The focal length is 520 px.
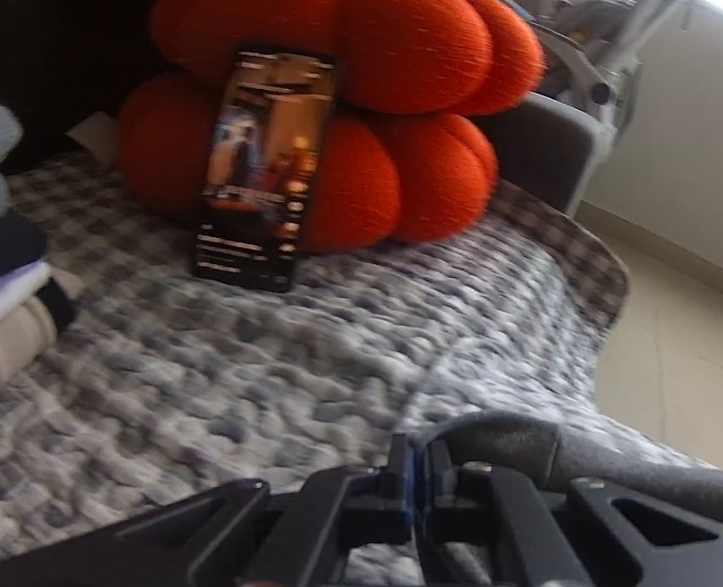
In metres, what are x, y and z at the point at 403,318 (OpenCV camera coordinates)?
(0.028, 0.017, 0.344)

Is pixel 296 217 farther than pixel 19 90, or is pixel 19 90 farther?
pixel 19 90

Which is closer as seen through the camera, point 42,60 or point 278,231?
point 278,231

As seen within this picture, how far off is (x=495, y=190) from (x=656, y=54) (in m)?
1.628

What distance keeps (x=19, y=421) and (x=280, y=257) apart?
19.8 cm

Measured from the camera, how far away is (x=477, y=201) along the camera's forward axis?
1.431 feet

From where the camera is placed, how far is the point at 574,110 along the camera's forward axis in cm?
60.4

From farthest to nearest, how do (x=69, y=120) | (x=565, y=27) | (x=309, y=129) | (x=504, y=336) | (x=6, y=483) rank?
(x=565, y=27) → (x=69, y=120) → (x=504, y=336) → (x=309, y=129) → (x=6, y=483)

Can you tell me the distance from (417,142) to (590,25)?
100.3cm

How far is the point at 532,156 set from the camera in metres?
0.574

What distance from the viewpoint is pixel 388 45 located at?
329 mm

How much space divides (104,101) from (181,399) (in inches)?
15.14

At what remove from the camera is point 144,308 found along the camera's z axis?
0.297 metres

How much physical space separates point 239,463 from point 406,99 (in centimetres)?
27.8

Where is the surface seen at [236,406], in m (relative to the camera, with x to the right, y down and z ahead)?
(-0.063, 0.055, 0.249)

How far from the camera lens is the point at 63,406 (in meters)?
0.226

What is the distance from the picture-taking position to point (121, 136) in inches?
16.26

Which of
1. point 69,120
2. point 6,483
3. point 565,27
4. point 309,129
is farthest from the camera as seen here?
point 565,27

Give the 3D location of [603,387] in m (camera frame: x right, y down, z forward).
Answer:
(0.526, 0.203, 1.036)

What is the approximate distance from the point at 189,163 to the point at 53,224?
12.2cm

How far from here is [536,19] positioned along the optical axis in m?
1.186

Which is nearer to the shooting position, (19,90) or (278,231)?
(278,231)

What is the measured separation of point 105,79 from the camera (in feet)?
1.517
